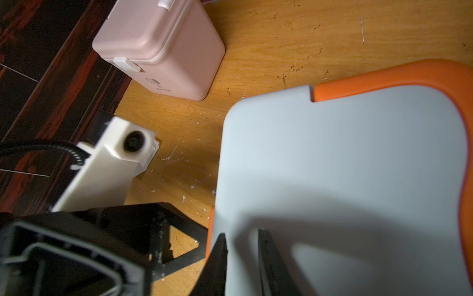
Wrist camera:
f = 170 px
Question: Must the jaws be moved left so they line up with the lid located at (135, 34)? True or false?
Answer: True

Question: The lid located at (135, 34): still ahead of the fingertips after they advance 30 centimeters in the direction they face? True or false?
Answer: False

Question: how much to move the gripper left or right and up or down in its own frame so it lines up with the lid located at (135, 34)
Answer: Left by 16.1 centimeters, then up by 11.8 centimeters

